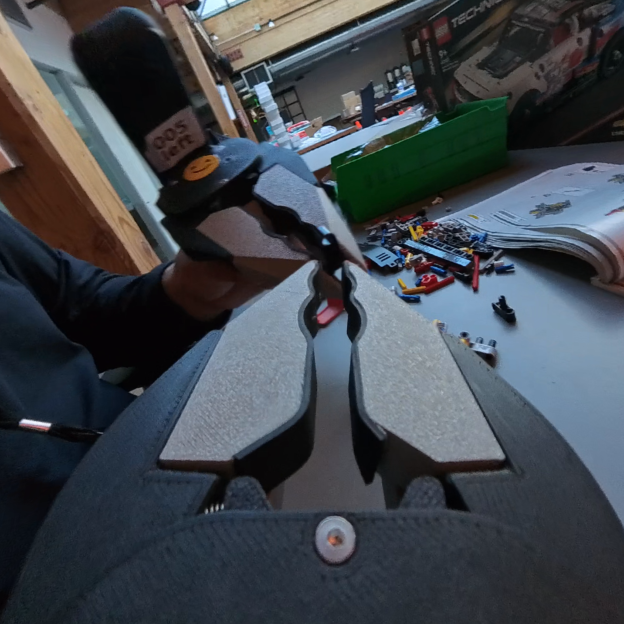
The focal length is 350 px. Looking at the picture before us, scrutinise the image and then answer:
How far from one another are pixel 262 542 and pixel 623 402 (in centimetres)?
19.9

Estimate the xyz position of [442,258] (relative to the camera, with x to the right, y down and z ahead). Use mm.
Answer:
(135, -55, 346)

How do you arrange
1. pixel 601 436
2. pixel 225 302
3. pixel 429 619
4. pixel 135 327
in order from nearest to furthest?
pixel 429 619 → pixel 601 436 → pixel 225 302 → pixel 135 327

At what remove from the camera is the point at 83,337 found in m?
0.380

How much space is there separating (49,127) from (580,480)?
43.84 inches

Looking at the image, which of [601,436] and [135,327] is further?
[135,327]

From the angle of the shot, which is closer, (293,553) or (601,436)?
(293,553)

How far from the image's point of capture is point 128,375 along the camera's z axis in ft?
1.455

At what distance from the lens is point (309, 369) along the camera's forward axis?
0.277 feet

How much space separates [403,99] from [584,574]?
212.30 inches

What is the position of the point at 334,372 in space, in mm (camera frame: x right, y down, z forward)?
(20, 48, 284)

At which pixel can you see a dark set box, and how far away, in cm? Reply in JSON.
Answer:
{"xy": [571, 16], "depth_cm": 43.3}

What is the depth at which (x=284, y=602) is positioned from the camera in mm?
46

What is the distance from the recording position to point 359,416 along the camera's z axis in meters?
0.074

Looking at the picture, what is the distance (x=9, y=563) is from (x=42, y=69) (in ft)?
16.133

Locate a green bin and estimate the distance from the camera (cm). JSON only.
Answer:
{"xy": [422, 161], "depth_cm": 54.2}

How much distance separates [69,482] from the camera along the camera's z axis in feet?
0.212

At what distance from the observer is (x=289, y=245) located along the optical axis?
176 mm

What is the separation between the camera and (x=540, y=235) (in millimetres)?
289
